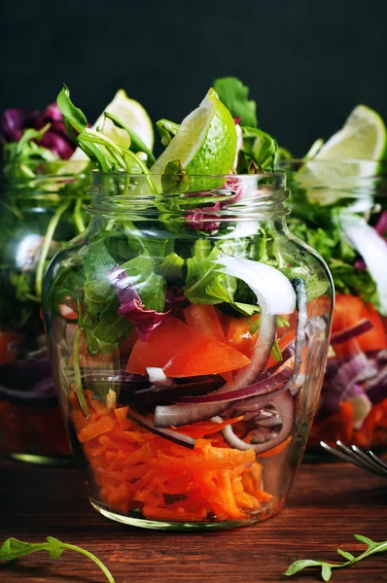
Q1. width of the glass jar seen at (189, 347) (m)?
A1. 0.099 meters

Q2. Does the lime slice seen at (202, 142) stretch wider than 0.02 meters? Answer yes or no.
A2. yes

